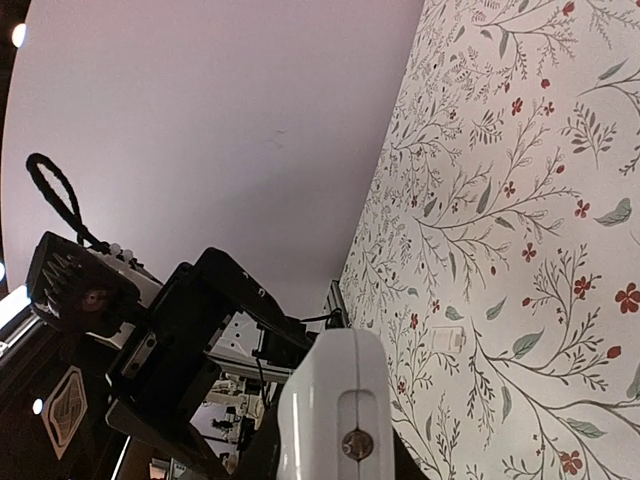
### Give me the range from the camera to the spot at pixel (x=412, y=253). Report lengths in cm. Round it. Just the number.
42

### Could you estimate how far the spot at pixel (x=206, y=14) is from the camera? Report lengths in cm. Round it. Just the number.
58

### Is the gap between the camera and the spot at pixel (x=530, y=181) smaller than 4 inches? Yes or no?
no

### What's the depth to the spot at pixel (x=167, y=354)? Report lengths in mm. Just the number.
199

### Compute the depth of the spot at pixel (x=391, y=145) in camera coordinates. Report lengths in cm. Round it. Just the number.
60

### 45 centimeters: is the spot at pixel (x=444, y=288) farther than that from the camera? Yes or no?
no

